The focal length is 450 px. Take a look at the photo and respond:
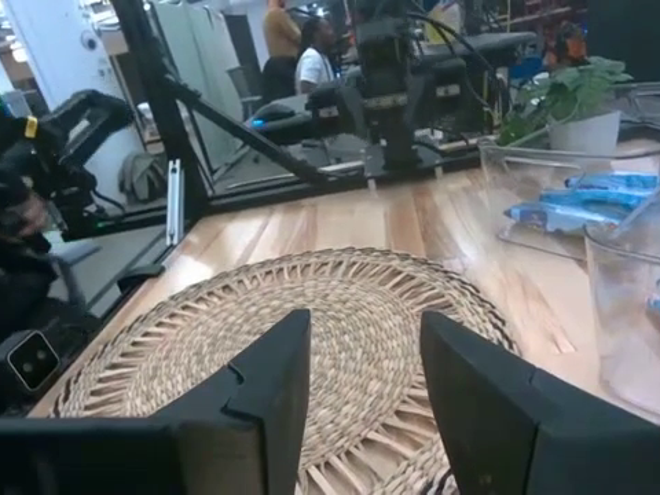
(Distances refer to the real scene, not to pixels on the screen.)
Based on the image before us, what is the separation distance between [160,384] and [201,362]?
37 millimetres

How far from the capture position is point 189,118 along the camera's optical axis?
72.2 cm

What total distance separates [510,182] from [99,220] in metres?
0.710

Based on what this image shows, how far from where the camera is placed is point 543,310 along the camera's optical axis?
1.186ft

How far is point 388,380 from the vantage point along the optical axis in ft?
1.060

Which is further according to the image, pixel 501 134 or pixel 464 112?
pixel 501 134

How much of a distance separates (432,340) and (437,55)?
20.31 inches

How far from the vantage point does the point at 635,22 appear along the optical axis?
3.432 m

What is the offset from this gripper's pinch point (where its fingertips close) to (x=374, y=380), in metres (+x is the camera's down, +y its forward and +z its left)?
(0.078, 0.217, -0.023)

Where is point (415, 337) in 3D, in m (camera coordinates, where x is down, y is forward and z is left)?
(0.072, 0.358, -0.068)

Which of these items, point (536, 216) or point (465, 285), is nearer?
point (465, 285)

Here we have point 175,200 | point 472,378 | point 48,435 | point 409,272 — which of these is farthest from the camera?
point 175,200

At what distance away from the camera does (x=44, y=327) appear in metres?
0.425

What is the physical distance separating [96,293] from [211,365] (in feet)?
0.929

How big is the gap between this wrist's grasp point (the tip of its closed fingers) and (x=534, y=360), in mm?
252

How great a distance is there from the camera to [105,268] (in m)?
0.650

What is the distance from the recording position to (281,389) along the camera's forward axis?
6.7cm

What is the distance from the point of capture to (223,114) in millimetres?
700

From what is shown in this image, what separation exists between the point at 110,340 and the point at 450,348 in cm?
44.6

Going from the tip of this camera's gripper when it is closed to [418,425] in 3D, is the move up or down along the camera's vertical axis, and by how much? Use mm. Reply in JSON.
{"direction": "down", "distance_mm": 93}

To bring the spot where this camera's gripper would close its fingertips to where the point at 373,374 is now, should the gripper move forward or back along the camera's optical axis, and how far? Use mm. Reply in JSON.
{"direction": "forward", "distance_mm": 222}

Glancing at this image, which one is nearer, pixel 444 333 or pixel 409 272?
pixel 444 333

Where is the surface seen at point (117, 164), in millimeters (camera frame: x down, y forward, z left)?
(-691, 3700, 1766)

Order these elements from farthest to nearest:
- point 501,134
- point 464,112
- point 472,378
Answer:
point 501,134 > point 464,112 > point 472,378

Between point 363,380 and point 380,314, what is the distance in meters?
0.082

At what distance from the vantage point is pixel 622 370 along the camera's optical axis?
291mm

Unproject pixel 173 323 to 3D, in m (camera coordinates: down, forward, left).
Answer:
(0.078, 0.455, 0.159)
